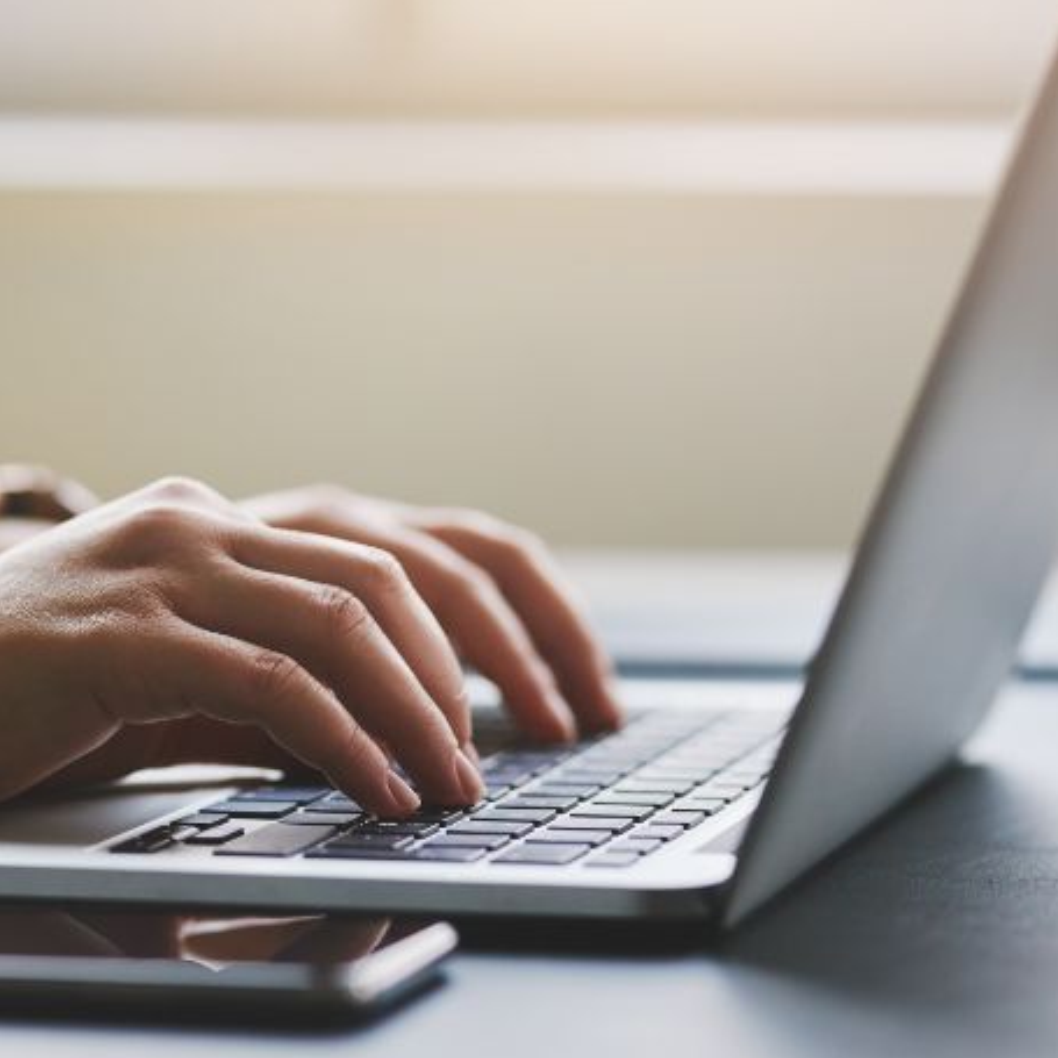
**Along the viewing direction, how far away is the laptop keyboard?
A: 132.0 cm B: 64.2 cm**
B

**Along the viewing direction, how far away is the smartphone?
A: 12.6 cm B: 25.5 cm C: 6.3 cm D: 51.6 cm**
D

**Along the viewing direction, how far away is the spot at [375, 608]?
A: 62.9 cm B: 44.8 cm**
A

